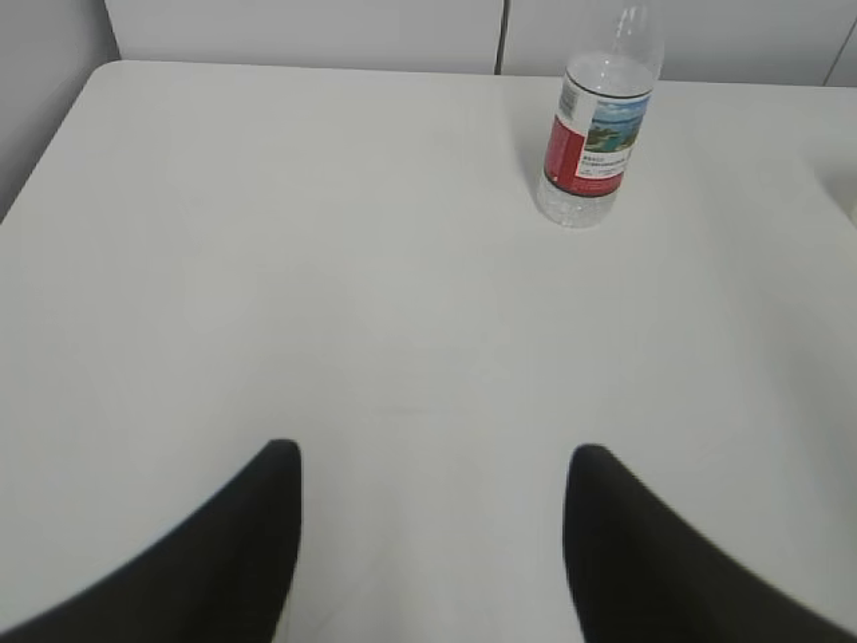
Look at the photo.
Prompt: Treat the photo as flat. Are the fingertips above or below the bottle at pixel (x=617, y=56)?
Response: The fingertips appear below the bottle at pixel (x=617, y=56) in the photo.

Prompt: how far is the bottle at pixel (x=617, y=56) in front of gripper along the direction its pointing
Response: Something like 36.6cm.

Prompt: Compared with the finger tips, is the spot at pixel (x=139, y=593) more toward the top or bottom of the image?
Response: The spot at pixel (x=139, y=593) is closer to the bottom edge than the finger tips.

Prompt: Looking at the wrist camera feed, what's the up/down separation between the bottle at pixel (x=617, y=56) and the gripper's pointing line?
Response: Around 6.5cm up, I think.

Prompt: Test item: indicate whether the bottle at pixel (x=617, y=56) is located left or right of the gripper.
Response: The answer is right.

